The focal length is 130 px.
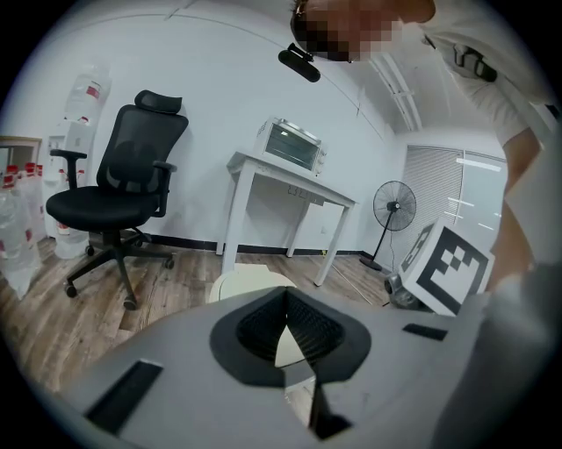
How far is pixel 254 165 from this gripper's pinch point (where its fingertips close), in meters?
0.51

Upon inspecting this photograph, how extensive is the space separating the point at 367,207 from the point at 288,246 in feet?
5.18

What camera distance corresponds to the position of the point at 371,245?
2.31 meters

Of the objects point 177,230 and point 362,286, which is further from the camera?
point 362,286

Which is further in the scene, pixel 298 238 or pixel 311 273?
pixel 298 238

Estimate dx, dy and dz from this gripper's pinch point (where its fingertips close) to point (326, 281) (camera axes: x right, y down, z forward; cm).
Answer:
(39.2, 49.0, 102.6)

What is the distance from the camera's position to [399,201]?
1.71 m

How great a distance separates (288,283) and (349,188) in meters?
1.70

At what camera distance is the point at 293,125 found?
24.46 inches

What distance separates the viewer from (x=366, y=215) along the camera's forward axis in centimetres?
208.6

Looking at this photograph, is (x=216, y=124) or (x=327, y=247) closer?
(x=216, y=124)

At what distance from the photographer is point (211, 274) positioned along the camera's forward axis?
80.4cm

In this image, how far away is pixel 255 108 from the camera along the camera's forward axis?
0.88 metres

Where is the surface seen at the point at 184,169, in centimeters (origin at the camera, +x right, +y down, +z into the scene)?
(-72.2, -39.1, 80.5)

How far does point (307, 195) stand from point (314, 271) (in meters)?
0.81

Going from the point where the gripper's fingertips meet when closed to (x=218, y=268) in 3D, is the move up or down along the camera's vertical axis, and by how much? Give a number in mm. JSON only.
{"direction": "down", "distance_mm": 284}

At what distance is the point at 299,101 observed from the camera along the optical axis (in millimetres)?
1004

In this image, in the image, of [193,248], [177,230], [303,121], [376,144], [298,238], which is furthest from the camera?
[376,144]

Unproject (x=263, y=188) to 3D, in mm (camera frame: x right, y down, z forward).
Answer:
(-168, -305, 1133)

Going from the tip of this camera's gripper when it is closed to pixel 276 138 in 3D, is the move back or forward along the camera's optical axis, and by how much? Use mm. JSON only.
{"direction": "forward", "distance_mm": 517}

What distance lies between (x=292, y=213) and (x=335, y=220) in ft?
2.29

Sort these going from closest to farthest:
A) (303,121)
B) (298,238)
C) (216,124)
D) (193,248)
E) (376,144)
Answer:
(216,124) < (193,248) < (303,121) < (298,238) < (376,144)

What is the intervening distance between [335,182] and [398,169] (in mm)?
1708

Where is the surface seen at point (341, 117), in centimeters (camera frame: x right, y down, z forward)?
(69.9, -126.5, 127.0)

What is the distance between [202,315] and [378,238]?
2.97 metres

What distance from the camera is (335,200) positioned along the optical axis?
79.0cm

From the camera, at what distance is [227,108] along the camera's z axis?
0.79 m
